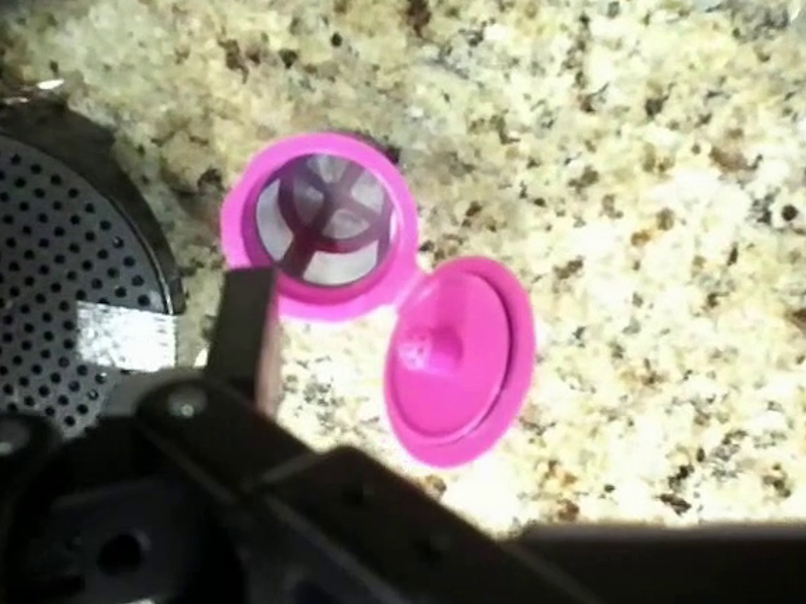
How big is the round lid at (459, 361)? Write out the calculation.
Actual span ≈ 4.9 cm
Edges: (459, 259), (459, 464)
Span in pixels = 464 − 259 = 205 px
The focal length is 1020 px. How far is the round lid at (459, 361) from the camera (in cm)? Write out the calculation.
Distance = focal length × actual span / span in pixels = 1020 × 4.9 / 205 = 24.4 cm
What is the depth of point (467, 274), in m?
0.25
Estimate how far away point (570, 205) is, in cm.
30.4
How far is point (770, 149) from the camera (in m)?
0.29
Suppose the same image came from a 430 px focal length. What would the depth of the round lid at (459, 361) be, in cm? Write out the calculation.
Distance = focal length × actual span / span in pixels = 430 × 4.9 / 205 = 10.3 cm
